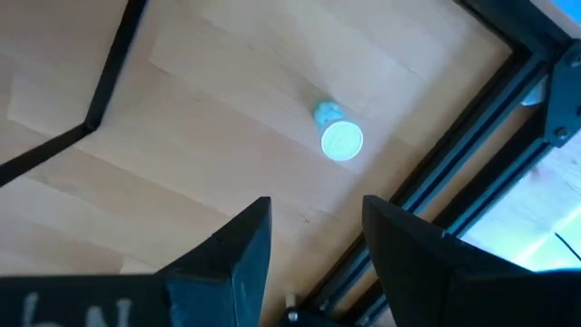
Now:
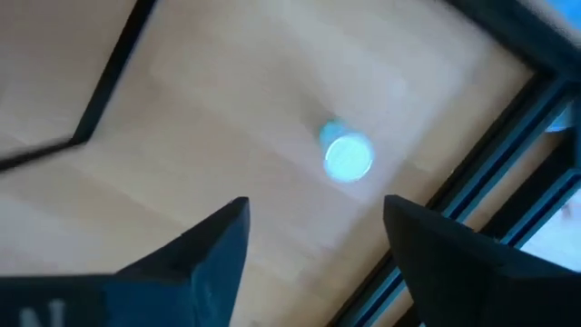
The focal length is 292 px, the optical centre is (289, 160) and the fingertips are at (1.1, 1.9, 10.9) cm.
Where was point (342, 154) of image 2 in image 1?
[336, 137]
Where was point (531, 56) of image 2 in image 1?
[511, 36]
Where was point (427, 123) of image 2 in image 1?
[413, 99]
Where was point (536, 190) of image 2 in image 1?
[509, 156]
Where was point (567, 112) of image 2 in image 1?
[539, 88]
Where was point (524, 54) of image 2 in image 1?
[505, 35]
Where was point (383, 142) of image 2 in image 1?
[373, 119]
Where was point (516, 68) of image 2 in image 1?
[497, 46]
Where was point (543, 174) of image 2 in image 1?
[517, 142]
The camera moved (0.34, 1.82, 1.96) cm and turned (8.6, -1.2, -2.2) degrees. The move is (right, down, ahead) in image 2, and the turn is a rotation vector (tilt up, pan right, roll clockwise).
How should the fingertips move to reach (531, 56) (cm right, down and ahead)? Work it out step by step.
In image 1: (511, 36)
Lens distortion: small
Corrected for the turn = (511, 36) rotated by (-8.6, 1.2, 2.2) degrees = (513, 92)
Disparity in y = 92 - 56 = 36 px
Pixels from centre = 92 - 160 = -68 px
Depth = (focal length * move down - pixels from centre * move ahead) / disparity = (292 * 1.82 - (-68) * 1.96) / 36 = (531.44 - (-133.28)) / 36 = 664.72 / 36 = 18.5 cm
Right of the camera ≈ 15.7 cm
Down from the camera ≈ -6.7 cm
From the fingertips = (right, down, depth) - fingertips = (15.7, -6.7, 18.5) - (1.1, 1.9, 10.9) = (14.6, -8.6, 7.6) cm
Between the fingers? no
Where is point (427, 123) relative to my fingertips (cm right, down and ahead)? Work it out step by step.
In image 1: (413, 99)
Lens distortion: small
Corrected for the turn = (413, 99) rotated by (-8.6, 1.2, 2.2) degrees = (419, 148)
Disparity in y = 148 - 123 = 25 px
Pixels from centre = 148 - 160 = -12 px
Depth = (focal length * move down - pixels from centre * move ahead) / disparity = (292 * 1.82 - (-12) * 1.96) / 25 = (531.44 - (-23.52)) / 25 = 554.96 / 25 = 22.2 cm
Right of the camera = (x - centre x) * depth / focal length = (427 - 289) * 22.2 / 292 = 10.5 cm
Down from the camera = (y - centre y) * depth / focal length = (123 - 160) * 22.2 / 292 = -2.8 cm
From the fingertips = (right, down, depth) - fingertips = (10.5, -2.8, 22.2) - (1.1, 1.9, 10.9) = (9.4, -4.7, 11.3) cm
Between the fingers? no
